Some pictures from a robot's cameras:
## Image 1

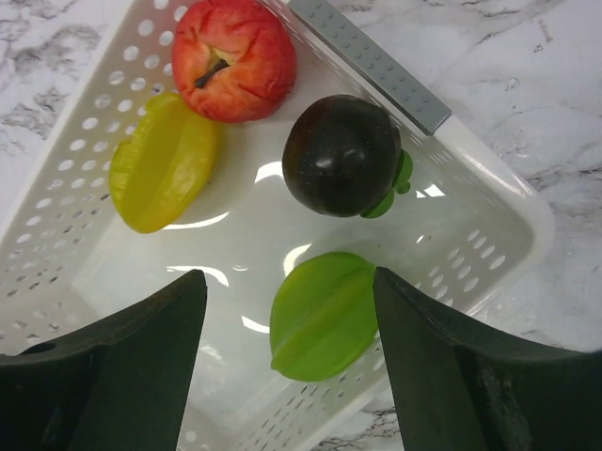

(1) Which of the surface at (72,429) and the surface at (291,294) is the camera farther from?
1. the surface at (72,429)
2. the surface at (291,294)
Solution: 2
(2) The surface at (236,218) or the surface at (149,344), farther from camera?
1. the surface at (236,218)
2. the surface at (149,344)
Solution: 1
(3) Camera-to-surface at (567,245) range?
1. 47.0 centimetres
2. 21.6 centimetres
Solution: 2
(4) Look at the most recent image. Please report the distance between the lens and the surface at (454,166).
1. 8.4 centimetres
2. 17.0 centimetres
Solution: 2
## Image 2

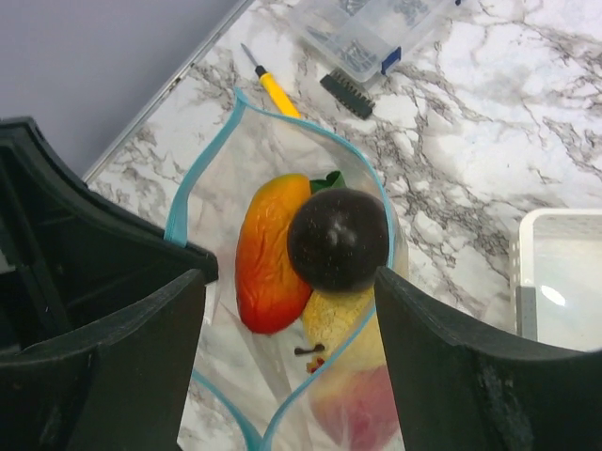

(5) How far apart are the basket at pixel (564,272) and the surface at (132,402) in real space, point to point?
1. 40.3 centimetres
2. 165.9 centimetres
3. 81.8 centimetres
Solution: 1
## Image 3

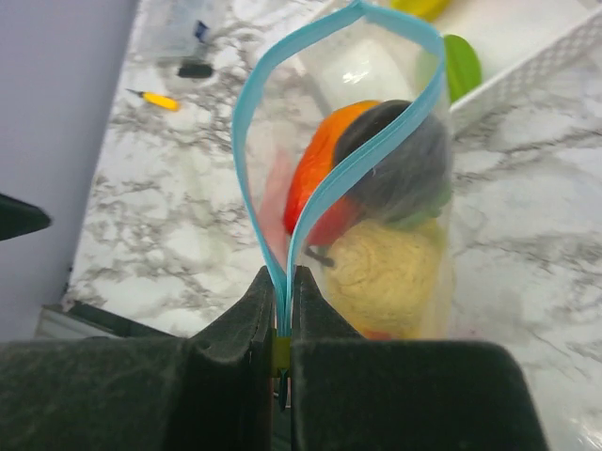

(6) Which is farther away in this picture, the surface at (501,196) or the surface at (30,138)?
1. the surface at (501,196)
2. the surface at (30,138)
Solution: 2
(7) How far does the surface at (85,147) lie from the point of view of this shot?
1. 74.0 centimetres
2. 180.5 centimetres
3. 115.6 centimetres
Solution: 1
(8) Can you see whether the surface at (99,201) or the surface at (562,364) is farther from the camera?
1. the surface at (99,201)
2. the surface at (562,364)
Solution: 1
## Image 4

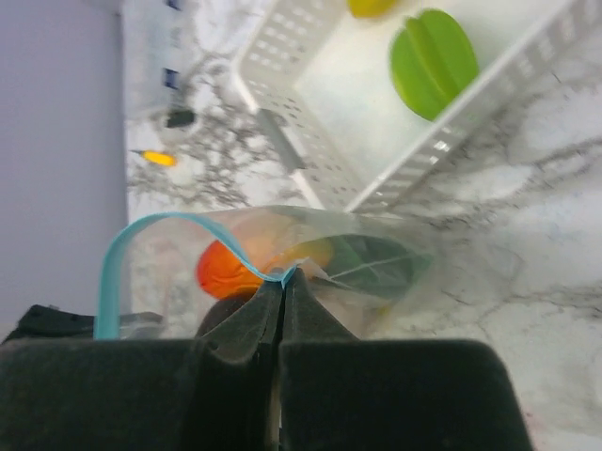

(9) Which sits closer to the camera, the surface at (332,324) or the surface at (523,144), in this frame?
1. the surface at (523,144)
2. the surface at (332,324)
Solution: 2
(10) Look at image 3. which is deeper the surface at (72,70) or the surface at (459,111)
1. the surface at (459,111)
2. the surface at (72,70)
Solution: 2
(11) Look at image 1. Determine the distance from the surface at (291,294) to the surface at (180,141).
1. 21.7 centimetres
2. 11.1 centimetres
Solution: 2
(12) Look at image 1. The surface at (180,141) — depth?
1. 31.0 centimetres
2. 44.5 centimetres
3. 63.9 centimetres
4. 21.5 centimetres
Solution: 4
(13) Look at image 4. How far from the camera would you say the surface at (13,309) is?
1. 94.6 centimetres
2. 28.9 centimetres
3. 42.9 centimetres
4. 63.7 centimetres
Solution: 4
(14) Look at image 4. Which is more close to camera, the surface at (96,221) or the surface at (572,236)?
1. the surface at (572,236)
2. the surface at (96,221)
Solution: 1
